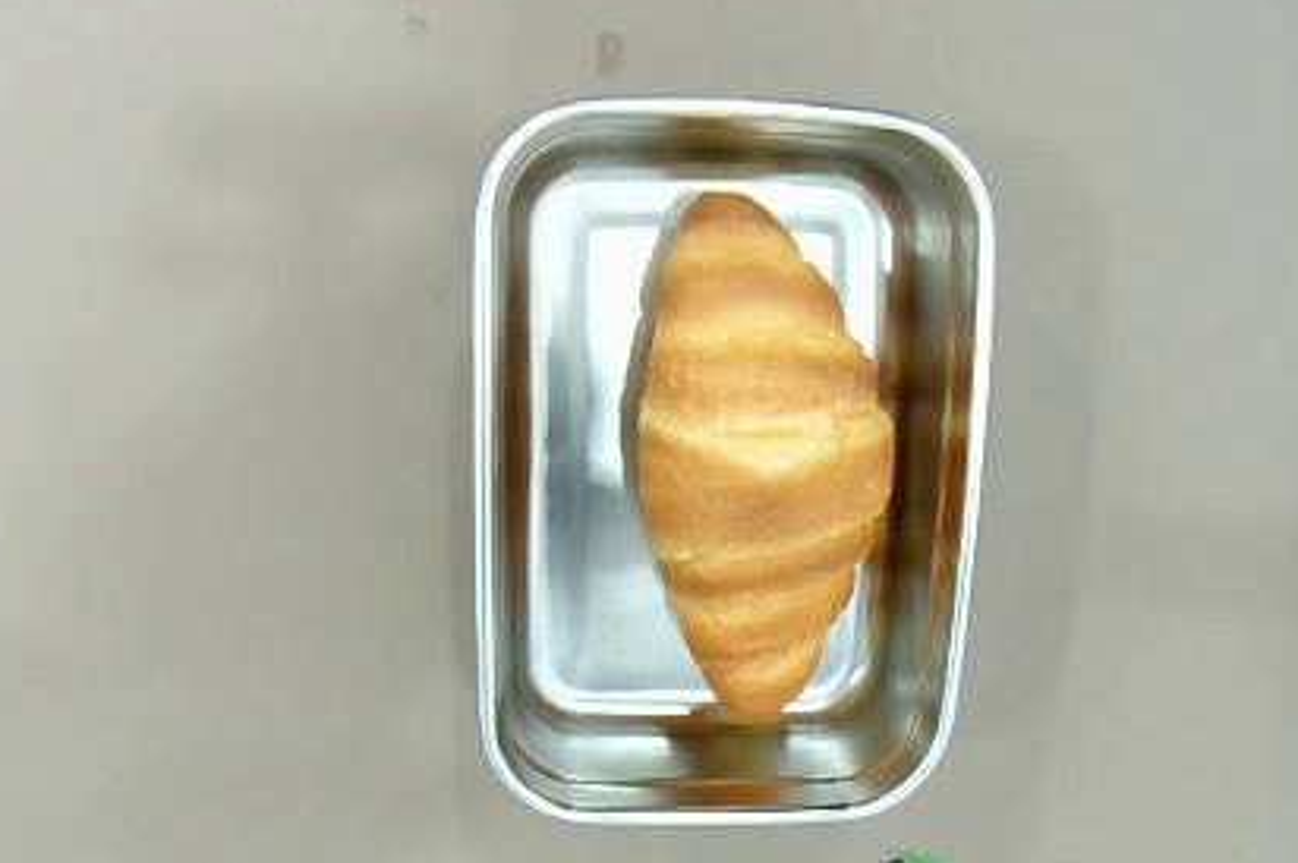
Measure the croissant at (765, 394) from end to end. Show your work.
Physical size ≈ 14.1 cm
Opposite edges: (765, 212), (765, 719)
Apparent size = 719 − 212 = 507 px
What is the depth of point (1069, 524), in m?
0.33
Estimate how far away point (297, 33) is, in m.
0.29
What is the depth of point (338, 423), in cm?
32.7
